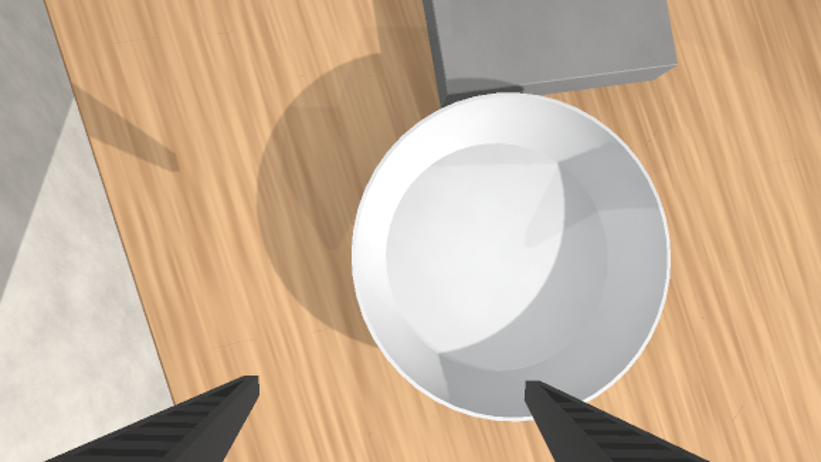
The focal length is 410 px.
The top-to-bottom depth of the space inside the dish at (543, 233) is 2.3 centimetres.
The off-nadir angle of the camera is 8 degrees.
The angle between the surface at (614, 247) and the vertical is 42 degrees.
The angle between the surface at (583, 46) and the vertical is 90 degrees.
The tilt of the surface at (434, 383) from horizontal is 61 degrees.
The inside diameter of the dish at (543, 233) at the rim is 14.3 centimetres.
